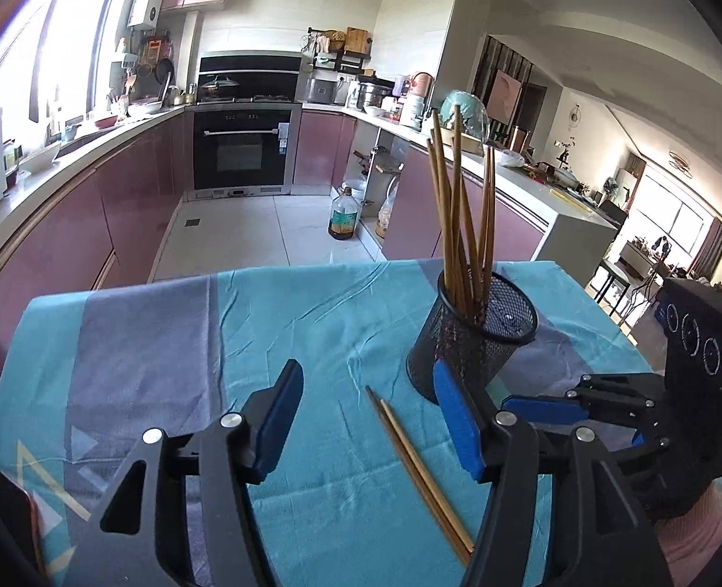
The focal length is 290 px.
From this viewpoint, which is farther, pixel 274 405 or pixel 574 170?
pixel 574 170

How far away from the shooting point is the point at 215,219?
1775mm

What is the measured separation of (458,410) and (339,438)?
0.14 meters

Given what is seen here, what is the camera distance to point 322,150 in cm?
207.7

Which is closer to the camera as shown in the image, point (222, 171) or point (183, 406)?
point (183, 406)

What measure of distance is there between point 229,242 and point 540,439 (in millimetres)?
1796

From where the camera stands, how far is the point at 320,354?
249 millimetres

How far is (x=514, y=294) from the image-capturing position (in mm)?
221

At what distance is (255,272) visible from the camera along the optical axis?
0.986ft

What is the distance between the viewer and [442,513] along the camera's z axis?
0.499ft

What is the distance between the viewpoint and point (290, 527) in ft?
0.44

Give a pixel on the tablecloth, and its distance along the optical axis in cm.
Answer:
(319,316), 28.3 cm

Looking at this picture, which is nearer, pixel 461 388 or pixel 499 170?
pixel 461 388

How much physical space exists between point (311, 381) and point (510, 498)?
0.649 ft

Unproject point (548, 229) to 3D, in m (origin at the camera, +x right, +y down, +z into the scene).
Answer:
(0.494, -0.169, 0.625)

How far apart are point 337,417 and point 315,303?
128 mm

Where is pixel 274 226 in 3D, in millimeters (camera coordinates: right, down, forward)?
(-577, -442, 1816)

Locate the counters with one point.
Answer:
(100,145)

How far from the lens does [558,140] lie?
3.31m
